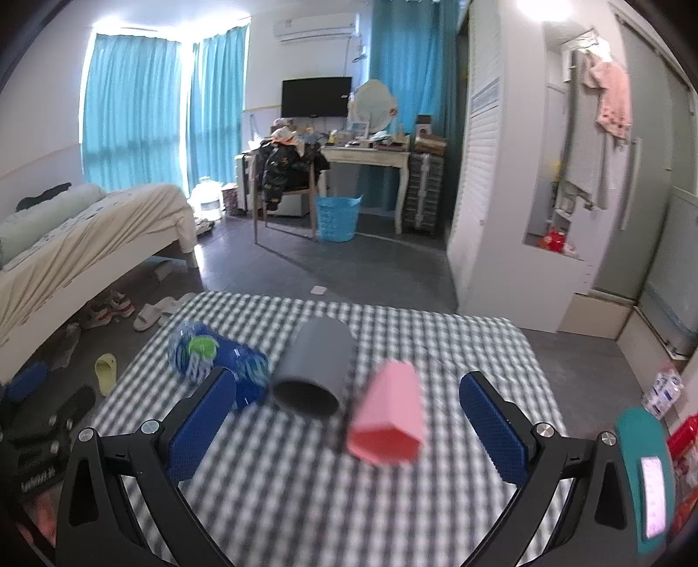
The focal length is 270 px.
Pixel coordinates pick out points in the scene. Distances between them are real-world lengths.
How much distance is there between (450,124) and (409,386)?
2.491m

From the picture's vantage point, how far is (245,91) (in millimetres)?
2271

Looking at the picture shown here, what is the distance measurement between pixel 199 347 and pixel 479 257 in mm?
1125

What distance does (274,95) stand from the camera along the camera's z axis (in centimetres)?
223.1

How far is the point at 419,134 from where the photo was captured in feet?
6.304

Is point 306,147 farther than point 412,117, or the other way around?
point 412,117

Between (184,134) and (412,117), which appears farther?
(184,134)

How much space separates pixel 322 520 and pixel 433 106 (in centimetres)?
275.8

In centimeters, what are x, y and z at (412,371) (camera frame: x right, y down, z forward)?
(6.7, 8.1, 26.9)

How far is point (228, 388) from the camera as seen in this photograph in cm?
9.6

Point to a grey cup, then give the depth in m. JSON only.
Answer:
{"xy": [313, 370], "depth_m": 0.239}

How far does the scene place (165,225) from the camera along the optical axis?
125.3cm

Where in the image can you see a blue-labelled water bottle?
(218,362)

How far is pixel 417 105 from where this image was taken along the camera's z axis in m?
2.005

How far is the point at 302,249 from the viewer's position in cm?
190.8

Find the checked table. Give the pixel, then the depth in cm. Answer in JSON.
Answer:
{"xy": [306, 502], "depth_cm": 18.2}

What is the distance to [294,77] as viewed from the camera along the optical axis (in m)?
2.082

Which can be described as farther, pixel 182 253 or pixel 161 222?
pixel 182 253

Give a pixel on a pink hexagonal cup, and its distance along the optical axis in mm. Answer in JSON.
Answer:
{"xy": [388, 419], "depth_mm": 196}

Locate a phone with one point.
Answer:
[645,471]

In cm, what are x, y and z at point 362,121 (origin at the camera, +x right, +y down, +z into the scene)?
(12.5, -160.0, 212.8)

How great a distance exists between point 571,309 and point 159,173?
4126 millimetres
